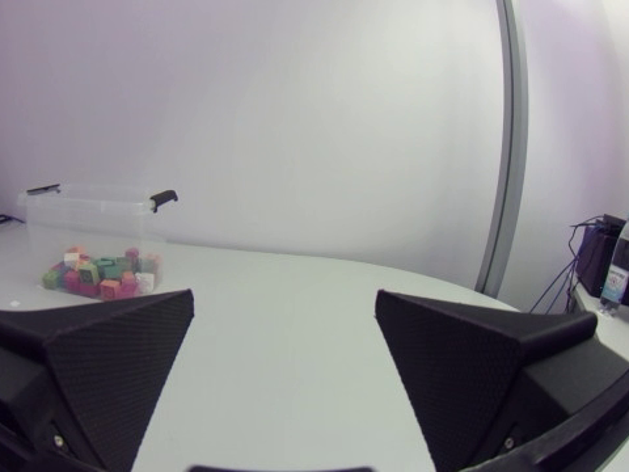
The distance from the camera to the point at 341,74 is 71.3 centimeters.
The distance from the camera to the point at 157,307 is 7.3 centimeters.
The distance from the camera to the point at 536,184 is 85.2 centimeters.
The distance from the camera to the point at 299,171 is 77.5 centimeters.
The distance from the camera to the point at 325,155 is 77.1 centimeters.
